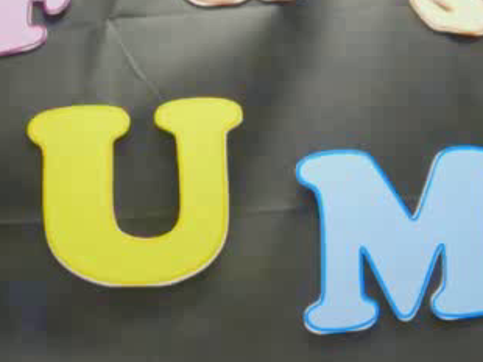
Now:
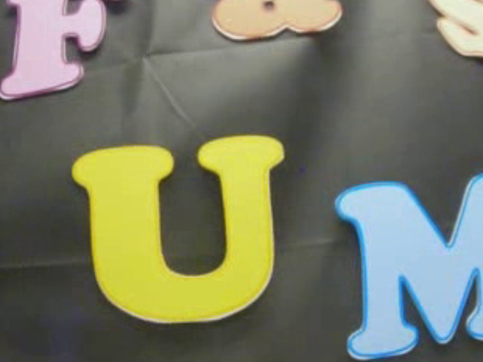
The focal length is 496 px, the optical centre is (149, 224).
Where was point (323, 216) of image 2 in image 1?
[282, 182]
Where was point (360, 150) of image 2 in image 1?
[324, 118]
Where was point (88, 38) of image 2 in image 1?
[54, 2]
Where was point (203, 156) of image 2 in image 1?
[160, 117]
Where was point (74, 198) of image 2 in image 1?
[28, 157]
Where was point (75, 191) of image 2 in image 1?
[30, 149]
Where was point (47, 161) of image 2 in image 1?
[5, 121]
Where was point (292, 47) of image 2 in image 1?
[258, 15]
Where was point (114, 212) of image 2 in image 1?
[67, 171]
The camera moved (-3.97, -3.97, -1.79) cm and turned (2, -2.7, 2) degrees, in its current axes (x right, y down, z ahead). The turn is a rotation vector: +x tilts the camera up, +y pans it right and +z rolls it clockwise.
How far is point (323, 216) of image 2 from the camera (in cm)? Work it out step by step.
Match in image 1: (282, 182)
Lens distortion: too large to triangulate
Depth by eye: about 77.0 cm
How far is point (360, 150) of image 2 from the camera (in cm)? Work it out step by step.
Match in image 1: (324, 118)
Lens distortion: too large to triangulate
Depth by eye: about 78.0 cm
